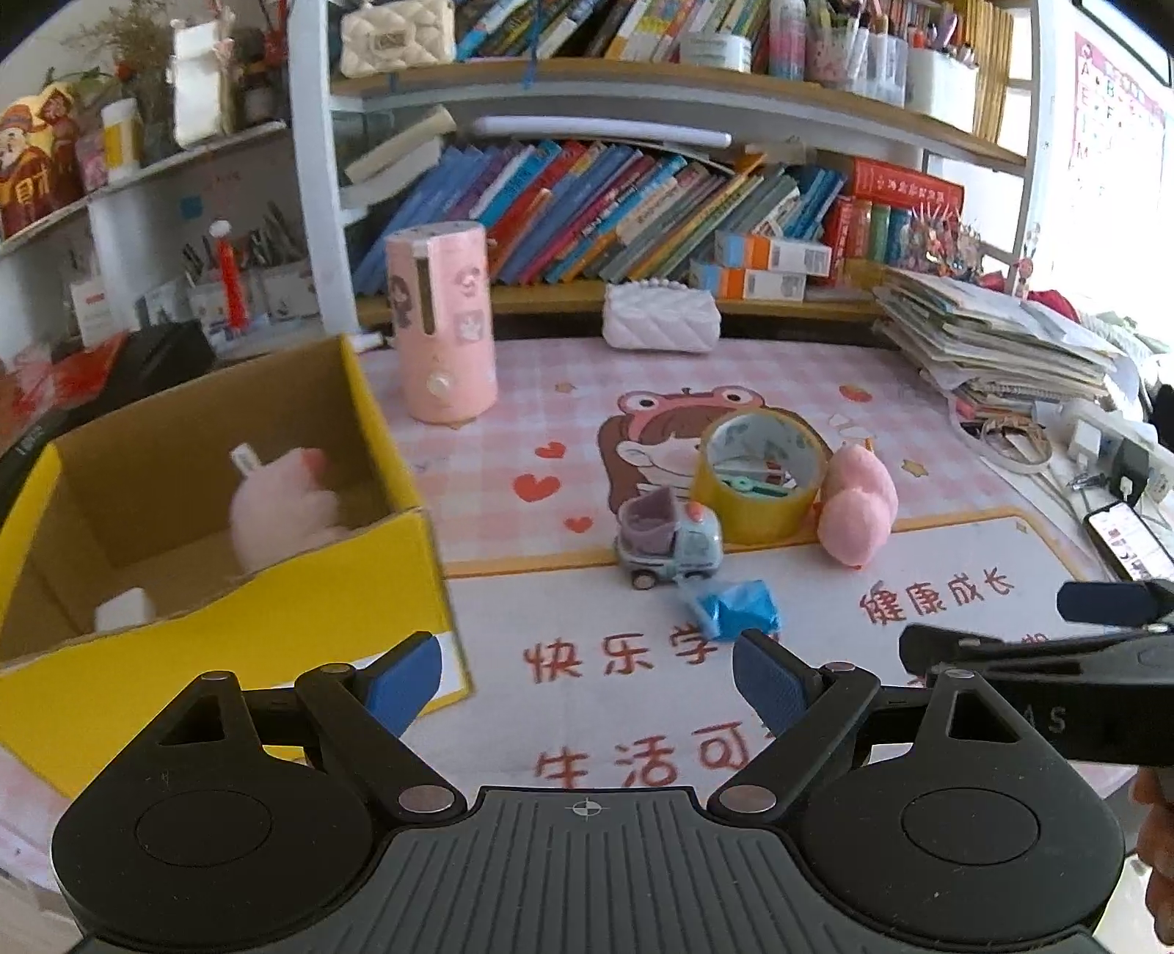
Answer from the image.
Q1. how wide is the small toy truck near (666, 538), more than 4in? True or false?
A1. false

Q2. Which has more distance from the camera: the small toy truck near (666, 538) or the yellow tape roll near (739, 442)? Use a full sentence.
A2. Measured from the camera, the farther of the yellow tape roll near (739, 442) and the small toy truck near (666, 538) is the yellow tape roll.

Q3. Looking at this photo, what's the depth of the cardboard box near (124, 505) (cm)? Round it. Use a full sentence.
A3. The estimated depth of the cardboard box near (124, 505) from the camera is 28cm.

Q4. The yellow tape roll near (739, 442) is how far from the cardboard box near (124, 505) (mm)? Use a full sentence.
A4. Between the cardboard box near (124, 505) and the yellow tape roll near (739, 442), the distance is 439mm.

